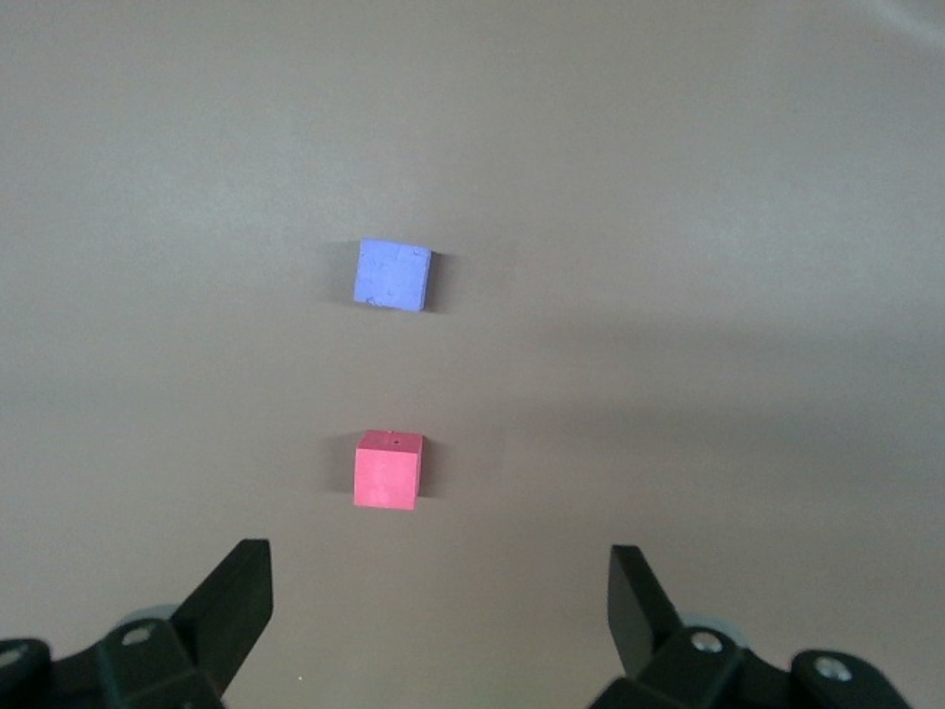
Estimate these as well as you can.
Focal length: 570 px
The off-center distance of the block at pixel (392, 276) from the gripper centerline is 6.8 cm to the left.
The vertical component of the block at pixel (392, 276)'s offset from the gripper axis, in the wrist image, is 10.7 cm up.
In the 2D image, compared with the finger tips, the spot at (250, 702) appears lower.
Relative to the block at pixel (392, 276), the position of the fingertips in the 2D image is lower.
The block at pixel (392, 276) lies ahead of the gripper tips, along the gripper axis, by 37.0 cm.
